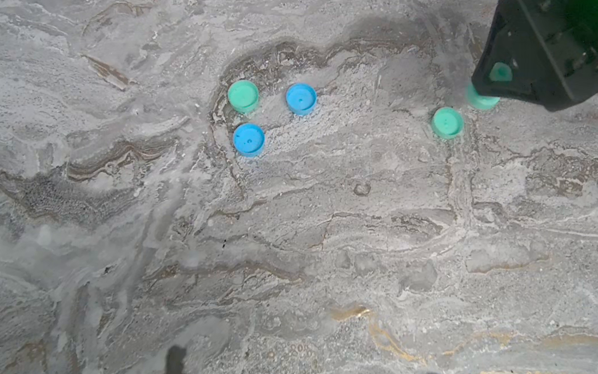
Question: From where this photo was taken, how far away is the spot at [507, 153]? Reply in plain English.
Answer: 32.9 centimeters.

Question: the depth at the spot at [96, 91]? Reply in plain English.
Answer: The depth is 33.8 centimeters.

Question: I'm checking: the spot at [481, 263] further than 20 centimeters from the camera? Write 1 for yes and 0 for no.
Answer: 1

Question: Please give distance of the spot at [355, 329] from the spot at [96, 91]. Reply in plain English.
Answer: Roughly 28.4 centimeters in a straight line.

